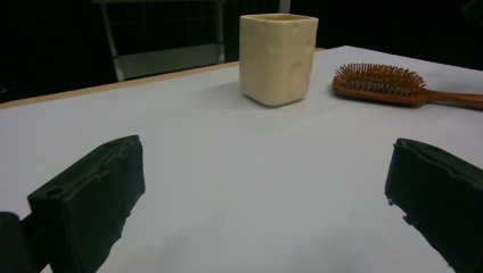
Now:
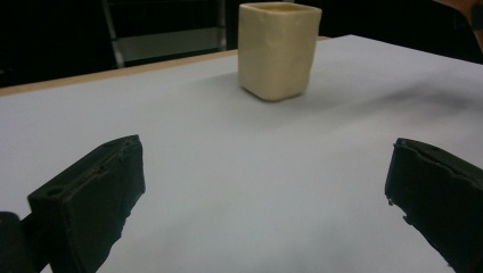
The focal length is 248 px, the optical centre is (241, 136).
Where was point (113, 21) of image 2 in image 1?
[114, 39]
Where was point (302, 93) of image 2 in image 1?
[303, 99]
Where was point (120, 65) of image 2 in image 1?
[121, 80]
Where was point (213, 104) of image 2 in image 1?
[217, 110]
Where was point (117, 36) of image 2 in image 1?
[118, 54]
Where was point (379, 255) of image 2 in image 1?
[387, 243]
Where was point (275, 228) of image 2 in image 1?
[283, 221]
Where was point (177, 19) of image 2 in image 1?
[176, 37]
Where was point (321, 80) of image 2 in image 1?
[320, 86]
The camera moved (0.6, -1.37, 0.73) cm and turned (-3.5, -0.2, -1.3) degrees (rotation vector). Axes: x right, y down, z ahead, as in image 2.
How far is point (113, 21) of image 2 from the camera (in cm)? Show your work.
In image 1: (114, 39)
Lens distortion: small
Without the rotation = (114, 39) rotated by (3.5, 0.2, 1.3) degrees = (114, 18)
Disparity in y = 18 - 21 = -3 px, too small to triangulate
Depth by eye ≈ 150.1 cm
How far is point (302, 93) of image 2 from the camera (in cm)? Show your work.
In image 1: (303, 99)
Lens distortion: small
Without the rotation = (303, 99) rotated by (3.5, 0.2, 1.3) degrees = (306, 85)
Disparity in y = 85 - 93 = -8 px, too small to triangulate
Depth by eye ≈ 36.1 cm
